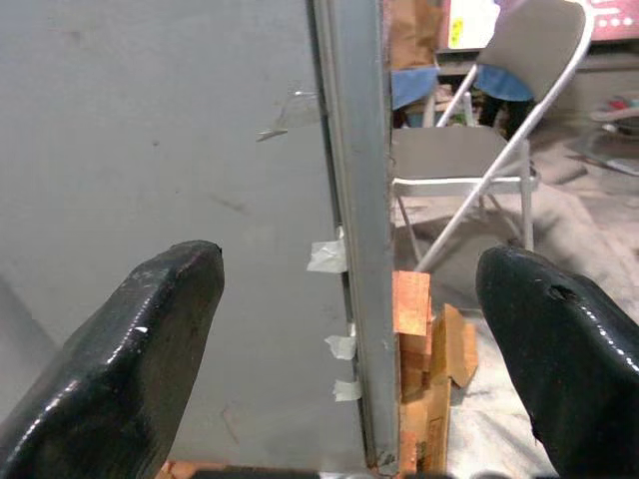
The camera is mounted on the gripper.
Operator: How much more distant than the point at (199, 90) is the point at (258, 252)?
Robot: 0.085 metres
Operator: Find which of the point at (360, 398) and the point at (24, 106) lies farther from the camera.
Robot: the point at (360, 398)
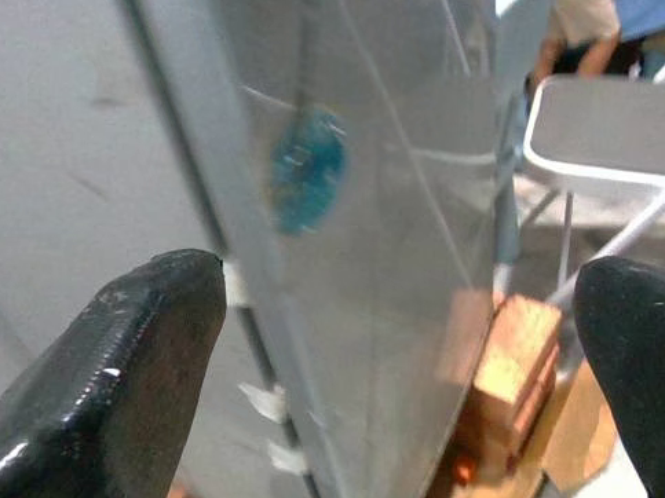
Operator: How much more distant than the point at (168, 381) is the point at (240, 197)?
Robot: 0.199 metres
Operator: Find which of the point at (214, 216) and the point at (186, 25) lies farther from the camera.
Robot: the point at (214, 216)
